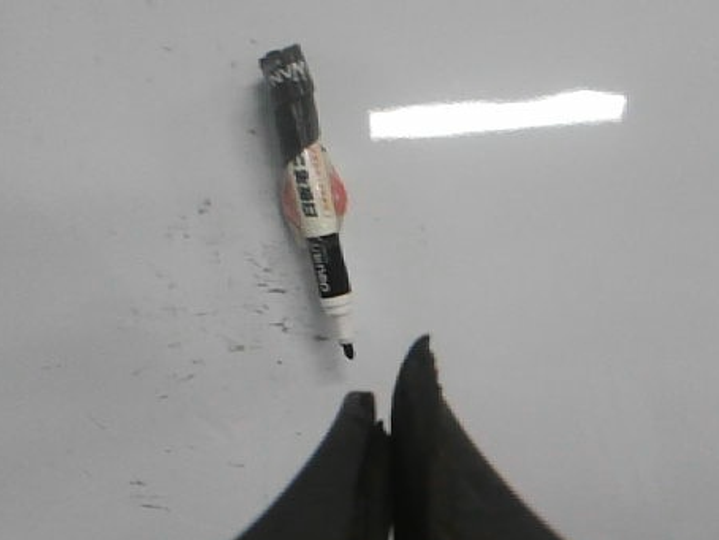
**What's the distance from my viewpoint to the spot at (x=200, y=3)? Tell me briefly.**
34.8 cm, roughly.

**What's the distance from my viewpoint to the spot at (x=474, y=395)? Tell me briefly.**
38.1 cm, roughly.

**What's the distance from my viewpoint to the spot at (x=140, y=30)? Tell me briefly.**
34.9 cm, roughly.

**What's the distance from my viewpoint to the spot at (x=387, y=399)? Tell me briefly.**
37.9 cm, roughly.

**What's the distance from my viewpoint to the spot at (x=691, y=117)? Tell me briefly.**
36.6 cm, roughly.

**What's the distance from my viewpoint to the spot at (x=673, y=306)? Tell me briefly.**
37.9 cm, roughly.

